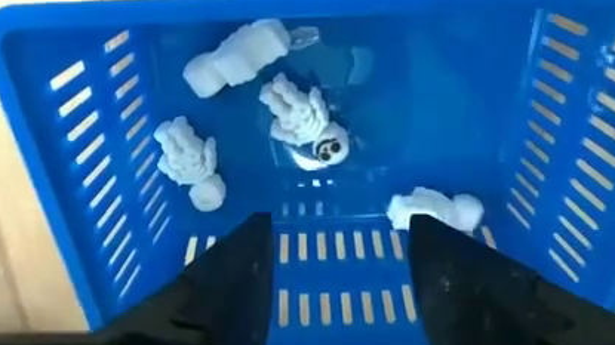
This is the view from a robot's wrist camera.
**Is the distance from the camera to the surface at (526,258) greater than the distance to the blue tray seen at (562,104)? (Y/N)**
Y

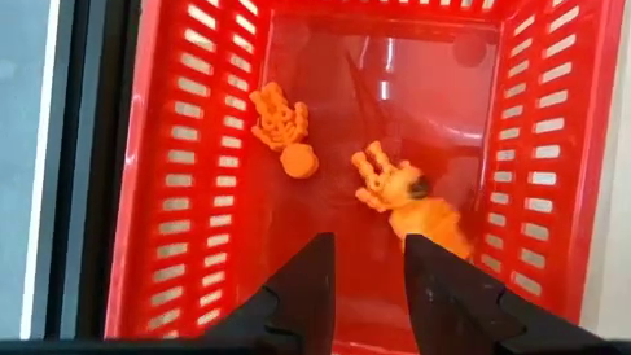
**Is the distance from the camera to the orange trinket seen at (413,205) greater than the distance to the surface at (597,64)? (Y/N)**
Y

